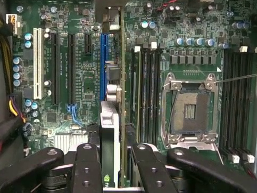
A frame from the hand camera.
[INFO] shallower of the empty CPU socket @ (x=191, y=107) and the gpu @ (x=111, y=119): The gpu
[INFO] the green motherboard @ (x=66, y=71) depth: 10.6in
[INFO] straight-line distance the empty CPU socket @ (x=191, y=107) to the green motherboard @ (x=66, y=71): 6.8in
